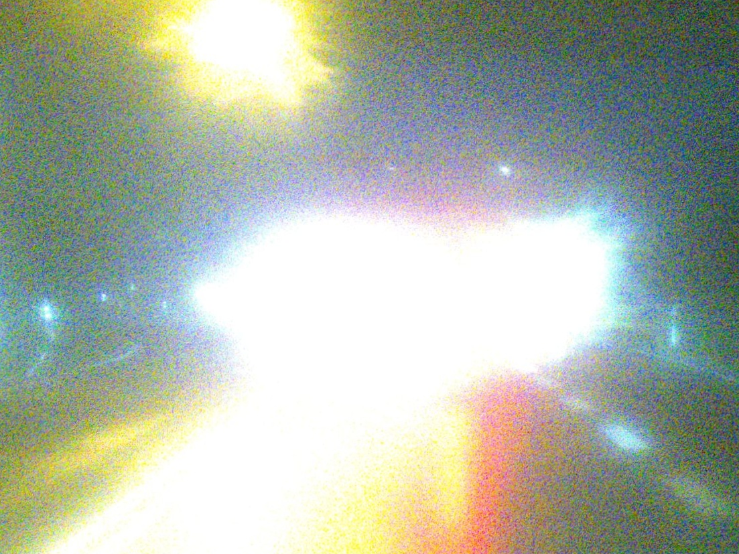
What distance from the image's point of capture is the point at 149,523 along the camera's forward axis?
14.1 meters

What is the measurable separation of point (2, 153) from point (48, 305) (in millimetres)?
20001

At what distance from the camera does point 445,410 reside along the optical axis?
28.4 metres

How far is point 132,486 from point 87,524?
4.50 ft

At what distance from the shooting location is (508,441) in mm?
28419

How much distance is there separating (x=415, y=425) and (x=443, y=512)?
3.74ft

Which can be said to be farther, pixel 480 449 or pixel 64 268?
pixel 64 268

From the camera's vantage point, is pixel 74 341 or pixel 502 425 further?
pixel 74 341

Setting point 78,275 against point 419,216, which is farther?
point 78,275

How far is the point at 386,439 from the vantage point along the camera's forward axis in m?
28.4

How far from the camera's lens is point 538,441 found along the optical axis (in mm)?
28485

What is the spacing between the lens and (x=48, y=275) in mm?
55265

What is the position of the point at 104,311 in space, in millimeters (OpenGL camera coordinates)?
(-6347, -836, -55325)

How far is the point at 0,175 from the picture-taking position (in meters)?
35.7

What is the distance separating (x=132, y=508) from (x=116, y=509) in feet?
1.00

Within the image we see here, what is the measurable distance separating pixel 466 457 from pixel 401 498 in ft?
3.13

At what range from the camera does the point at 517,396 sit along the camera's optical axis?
93.9ft

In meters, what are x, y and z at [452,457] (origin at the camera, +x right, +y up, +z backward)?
(1.03, -2.23, -28.40)

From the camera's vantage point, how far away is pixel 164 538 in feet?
44.6

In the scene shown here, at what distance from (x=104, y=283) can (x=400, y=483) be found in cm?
2759

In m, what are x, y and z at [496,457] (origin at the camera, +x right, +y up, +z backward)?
(1.57, -2.23, -28.43)
